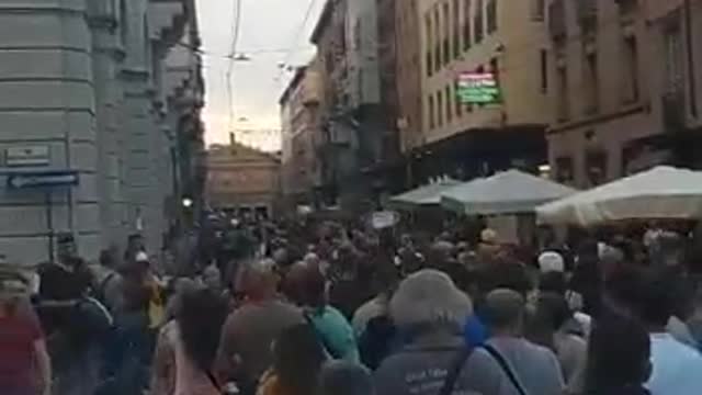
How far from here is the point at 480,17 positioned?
5569cm

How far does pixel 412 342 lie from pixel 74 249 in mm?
14508

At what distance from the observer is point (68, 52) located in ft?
70.2

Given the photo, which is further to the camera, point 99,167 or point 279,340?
point 99,167

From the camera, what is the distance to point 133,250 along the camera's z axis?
20.8 meters

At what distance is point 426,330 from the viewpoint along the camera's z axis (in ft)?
22.3

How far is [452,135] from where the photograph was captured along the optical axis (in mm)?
58281

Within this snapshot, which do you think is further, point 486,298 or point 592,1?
point 592,1

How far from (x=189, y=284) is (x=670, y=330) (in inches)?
106

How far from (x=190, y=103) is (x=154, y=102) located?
117 ft

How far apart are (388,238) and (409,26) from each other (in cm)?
5087

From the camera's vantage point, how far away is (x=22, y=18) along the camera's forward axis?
2109 cm

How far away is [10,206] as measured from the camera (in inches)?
824

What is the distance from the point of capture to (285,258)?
63.1ft

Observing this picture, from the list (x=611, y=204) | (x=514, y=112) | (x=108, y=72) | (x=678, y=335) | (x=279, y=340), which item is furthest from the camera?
(x=514, y=112)

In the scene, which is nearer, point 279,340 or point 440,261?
point 279,340

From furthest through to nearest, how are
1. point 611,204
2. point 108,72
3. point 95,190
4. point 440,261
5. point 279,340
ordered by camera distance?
point 108,72, point 95,190, point 611,204, point 440,261, point 279,340

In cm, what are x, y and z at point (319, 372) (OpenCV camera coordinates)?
(-12, 67, 657)

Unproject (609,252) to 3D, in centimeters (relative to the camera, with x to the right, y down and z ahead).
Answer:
(188, 40, 1253)

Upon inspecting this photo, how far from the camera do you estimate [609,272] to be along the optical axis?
27.2 feet

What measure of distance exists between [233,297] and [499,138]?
41995 millimetres

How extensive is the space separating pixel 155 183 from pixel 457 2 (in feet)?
68.4

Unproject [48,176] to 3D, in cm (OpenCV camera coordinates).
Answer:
(-368, -26, 2095)
